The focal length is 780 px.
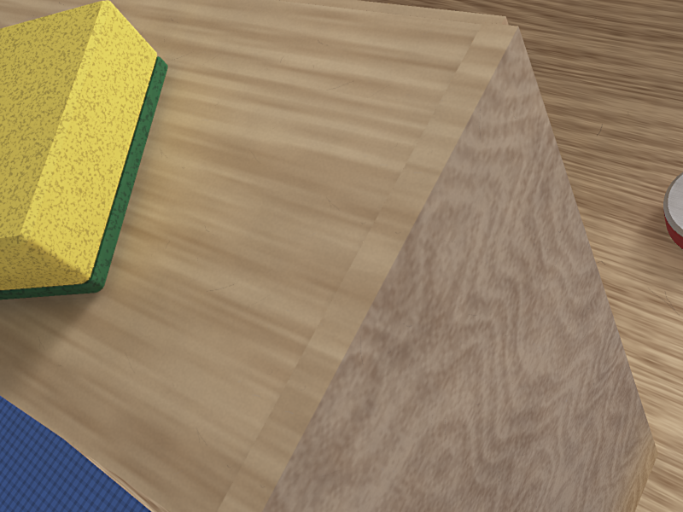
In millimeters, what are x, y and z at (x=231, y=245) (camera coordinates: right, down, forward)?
(-34, -3, 239)

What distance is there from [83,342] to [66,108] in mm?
74

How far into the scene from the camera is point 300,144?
246mm

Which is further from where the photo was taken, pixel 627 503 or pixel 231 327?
pixel 627 503

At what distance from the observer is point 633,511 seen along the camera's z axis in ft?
2.026

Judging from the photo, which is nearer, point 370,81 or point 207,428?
point 207,428

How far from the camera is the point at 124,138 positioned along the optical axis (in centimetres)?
26.7

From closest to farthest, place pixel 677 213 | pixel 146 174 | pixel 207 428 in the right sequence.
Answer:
1. pixel 207 428
2. pixel 146 174
3. pixel 677 213

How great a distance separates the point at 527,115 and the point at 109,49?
142 mm

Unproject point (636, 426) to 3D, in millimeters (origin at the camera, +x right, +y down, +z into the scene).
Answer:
(203, 117, 533)

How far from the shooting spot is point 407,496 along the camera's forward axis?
0.260 meters

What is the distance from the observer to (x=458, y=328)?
0.256 meters

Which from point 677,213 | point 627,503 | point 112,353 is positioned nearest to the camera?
point 112,353

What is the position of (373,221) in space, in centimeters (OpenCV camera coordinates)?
(0.9, -1.0, 22.1)

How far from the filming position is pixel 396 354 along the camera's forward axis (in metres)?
0.227

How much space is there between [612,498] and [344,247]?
1.325ft

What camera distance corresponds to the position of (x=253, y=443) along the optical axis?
203 mm

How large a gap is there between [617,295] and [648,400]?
0.332ft

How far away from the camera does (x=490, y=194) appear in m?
0.247

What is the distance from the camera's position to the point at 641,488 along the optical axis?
0.617 meters

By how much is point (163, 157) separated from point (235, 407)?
0.102 meters

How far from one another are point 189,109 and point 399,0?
795 mm

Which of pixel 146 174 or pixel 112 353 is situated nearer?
pixel 112 353
